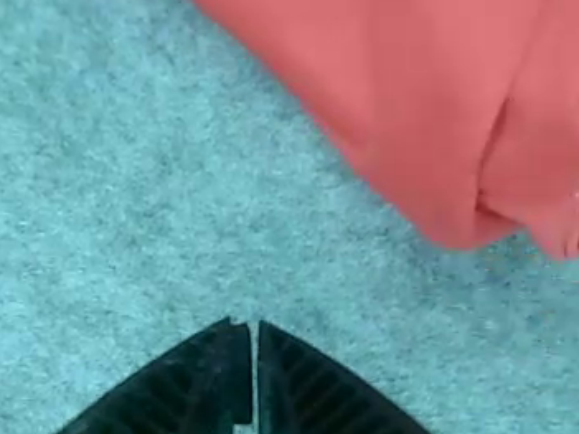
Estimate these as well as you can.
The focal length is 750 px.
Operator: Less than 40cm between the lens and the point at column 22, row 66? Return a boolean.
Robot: true
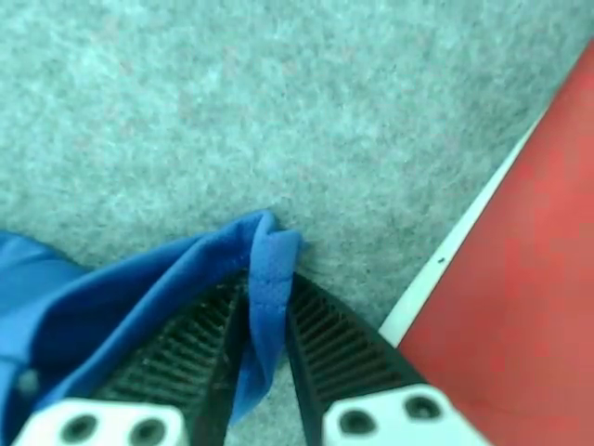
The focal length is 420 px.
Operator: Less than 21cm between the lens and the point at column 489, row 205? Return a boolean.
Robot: true
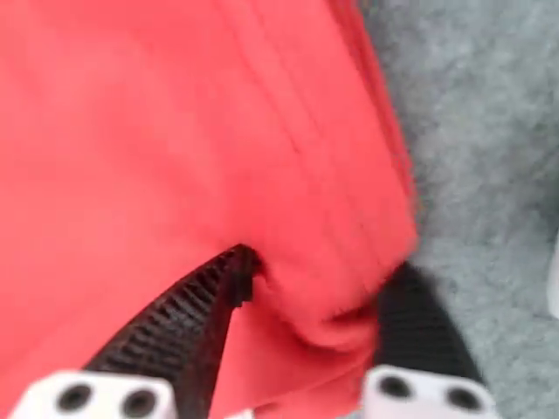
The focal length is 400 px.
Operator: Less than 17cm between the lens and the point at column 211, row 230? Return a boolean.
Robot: true
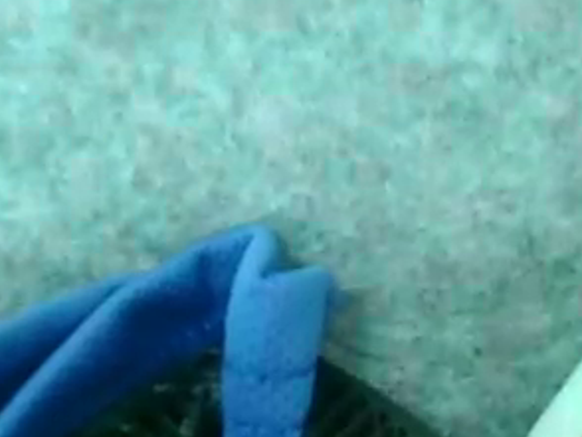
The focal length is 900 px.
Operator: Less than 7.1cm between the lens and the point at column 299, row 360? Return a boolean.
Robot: false
